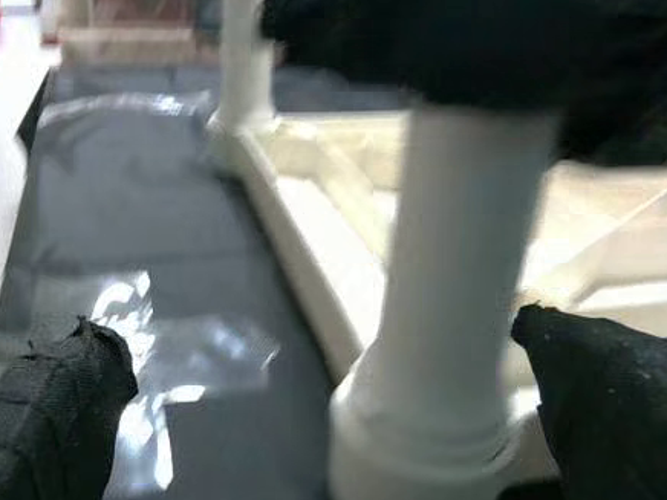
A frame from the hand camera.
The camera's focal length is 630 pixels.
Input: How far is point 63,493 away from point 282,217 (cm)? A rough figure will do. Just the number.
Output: 30
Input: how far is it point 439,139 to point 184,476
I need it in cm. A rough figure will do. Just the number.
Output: 15
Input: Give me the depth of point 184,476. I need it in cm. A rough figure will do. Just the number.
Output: 21
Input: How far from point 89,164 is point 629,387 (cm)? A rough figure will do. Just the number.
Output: 47
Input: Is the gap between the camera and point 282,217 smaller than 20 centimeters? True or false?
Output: False
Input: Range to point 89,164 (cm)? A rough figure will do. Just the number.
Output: 48
